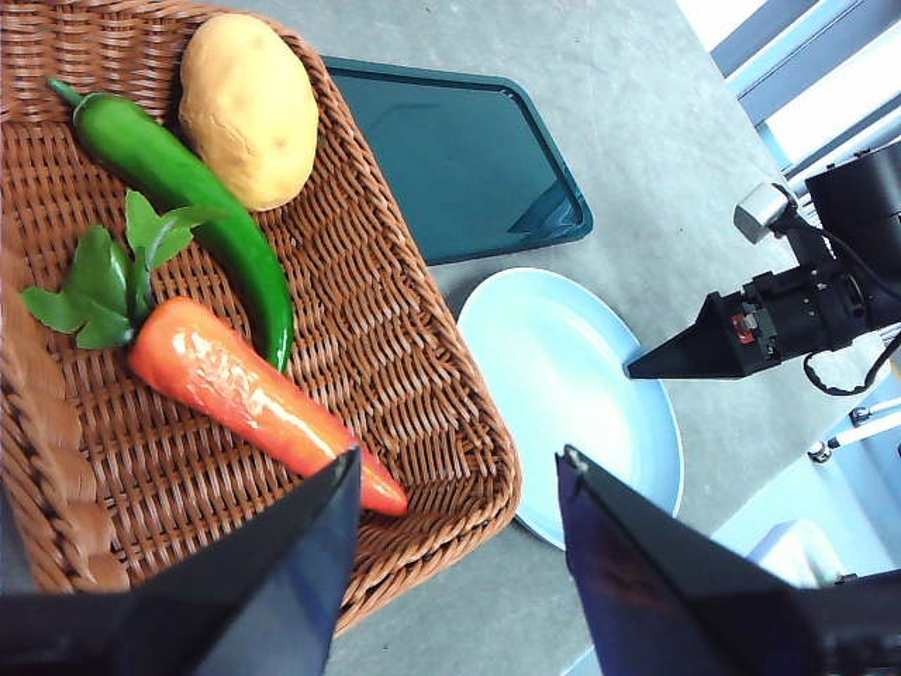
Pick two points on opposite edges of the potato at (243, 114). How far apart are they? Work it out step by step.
Actual span ~ 6.7 cm
Edge pixels: (199, 154), (301, 63)
Span in the image = sqrt((301 - 199)**2 + (154 - 63)**2) = 137 px
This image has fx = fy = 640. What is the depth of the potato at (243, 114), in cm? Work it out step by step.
Distance = focal length * actual span / span in the image = 640 * 6.7 / 137 = 31.3 cm
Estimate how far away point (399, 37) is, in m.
0.514
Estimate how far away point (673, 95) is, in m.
0.808
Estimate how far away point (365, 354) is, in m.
0.338
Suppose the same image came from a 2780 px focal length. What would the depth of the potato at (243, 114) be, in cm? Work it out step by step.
Distance = focal length * actual span / span in the image = 2780 * 6.7 / 137 = 136.0 cm
